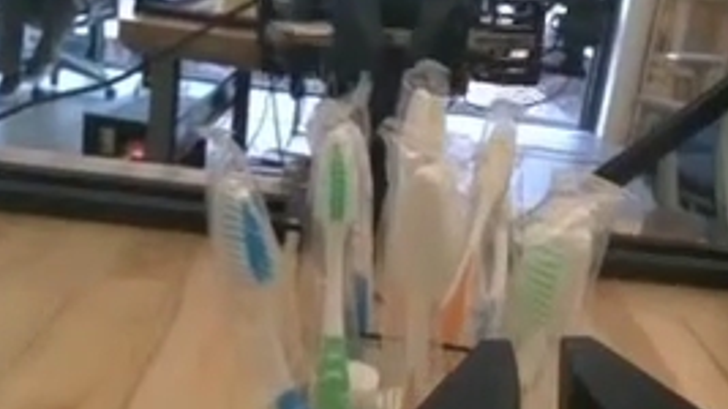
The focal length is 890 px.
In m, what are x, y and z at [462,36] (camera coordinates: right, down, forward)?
(0.063, -0.105, 0.550)

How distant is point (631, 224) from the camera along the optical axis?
32.99 inches

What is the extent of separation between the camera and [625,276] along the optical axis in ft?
2.473

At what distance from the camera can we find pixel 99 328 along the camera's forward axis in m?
0.565

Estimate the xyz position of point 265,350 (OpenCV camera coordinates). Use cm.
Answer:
(-2.7, 4.2, 25.7)

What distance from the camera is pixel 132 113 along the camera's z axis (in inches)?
104.62

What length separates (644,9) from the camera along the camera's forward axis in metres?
4.118

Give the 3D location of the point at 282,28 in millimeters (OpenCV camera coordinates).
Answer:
(-50, -111, 572)

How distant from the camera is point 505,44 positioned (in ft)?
1.874

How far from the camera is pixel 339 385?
0.851 feet

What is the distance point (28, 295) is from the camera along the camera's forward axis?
1.964 ft

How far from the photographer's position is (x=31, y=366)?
1.670ft
